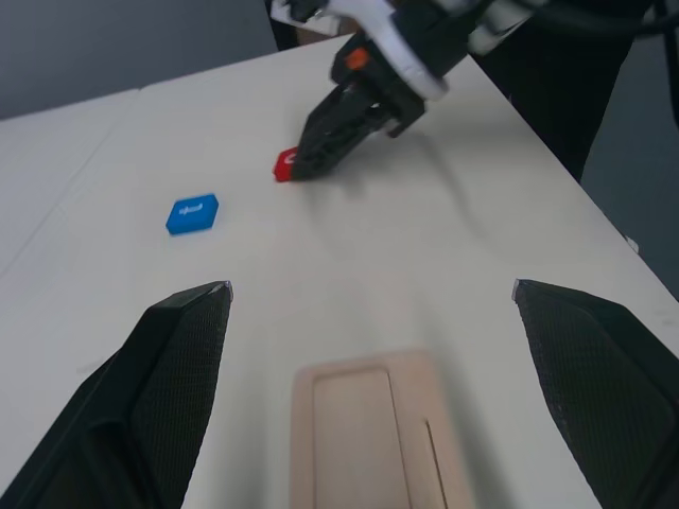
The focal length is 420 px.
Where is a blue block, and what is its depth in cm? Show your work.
Location: (192, 214)
Opposite edges: (168, 219), (217, 209)
Size in pixels = sqrt((217 - 168)^2 + (219 - 209)^2) = 50 px
Physical size: about 3.5 cm
Depth = focal length * physical size / size in pixels = 420 * 3.5 / 50 = 29.4 cm
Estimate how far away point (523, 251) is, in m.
0.216
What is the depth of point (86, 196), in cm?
36.8
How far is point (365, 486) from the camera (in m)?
0.145
